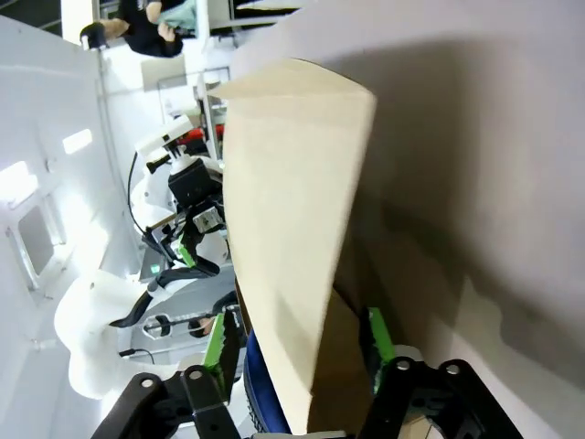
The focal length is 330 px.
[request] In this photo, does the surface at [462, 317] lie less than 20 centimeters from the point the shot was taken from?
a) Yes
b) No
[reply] a)
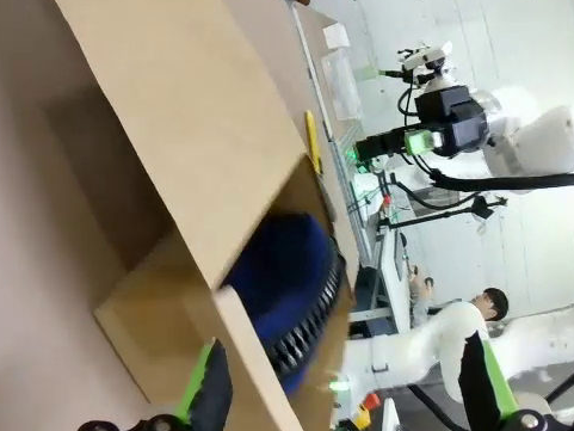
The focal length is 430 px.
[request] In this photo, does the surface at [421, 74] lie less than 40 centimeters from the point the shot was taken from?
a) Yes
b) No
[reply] b)
